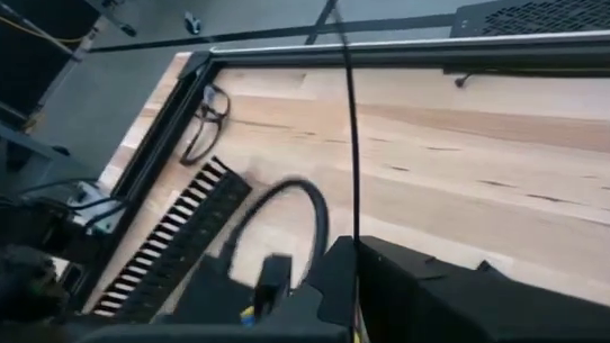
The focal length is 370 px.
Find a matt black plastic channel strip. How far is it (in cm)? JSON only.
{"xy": [211, 199], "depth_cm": 44.7}
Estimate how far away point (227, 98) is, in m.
0.590
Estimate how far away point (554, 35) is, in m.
0.330
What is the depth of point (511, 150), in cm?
32.1
